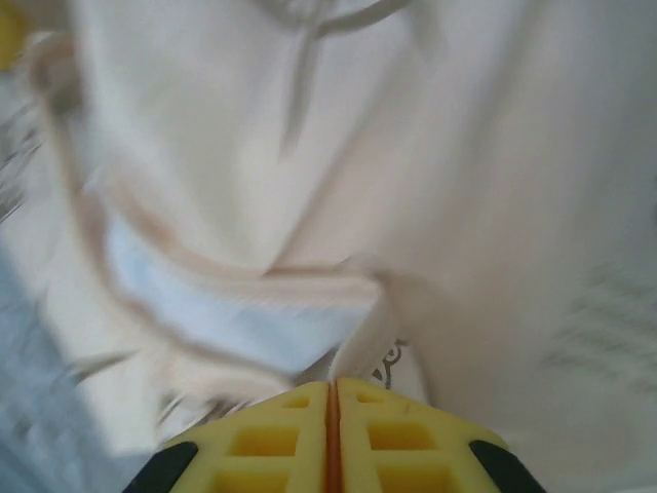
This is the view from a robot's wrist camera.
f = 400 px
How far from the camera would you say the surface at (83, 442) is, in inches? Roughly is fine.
Seen from the camera, the surface at (83, 442) lies at a depth of 8 in.
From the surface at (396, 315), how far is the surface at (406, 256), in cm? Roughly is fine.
Measured point to point, the surface at (396, 315) and the surface at (406, 256) are 2 cm apart.
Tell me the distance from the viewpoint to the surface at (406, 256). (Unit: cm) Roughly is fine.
The estimated depth of the surface at (406, 256) from the camera is 12 cm.
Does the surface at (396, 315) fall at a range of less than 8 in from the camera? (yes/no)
Yes.
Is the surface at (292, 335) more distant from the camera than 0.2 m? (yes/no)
No.
